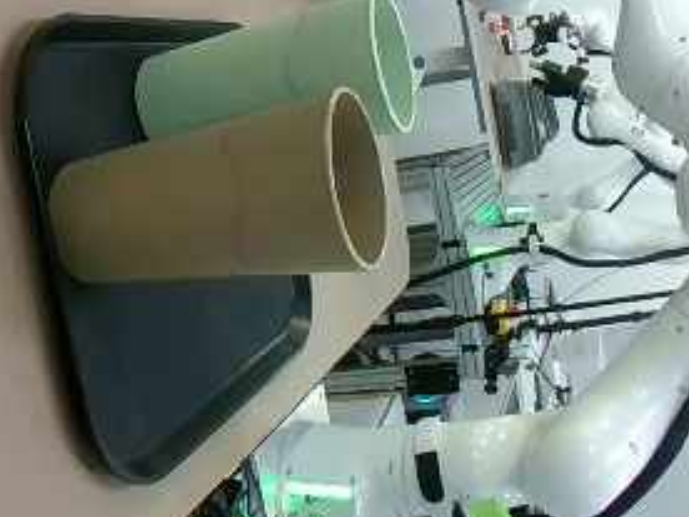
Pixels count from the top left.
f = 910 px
The tray at (156, 368) sits 0.53 meters from the camera.
When pixel (151, 163) and pixel (355, 298) are compared by distance to the camera, the closer is pixel (151, 163).
The camera depth at pixel (220, 448) is 0.60 meters.
The range from the camera to pixel (56, 93) is 0.46 meters.
The distance from the camera to pixel (515, 303) comes out to 2.59 meters.
Pixel (515, 448) is at a depth of 0.94 meters.
Straight-line distance, the tray at (156, 368) to pixel (355, 298): 0.43 meters.
The z-distance from the camera to pixel (338, 348) is 0.86 meters.
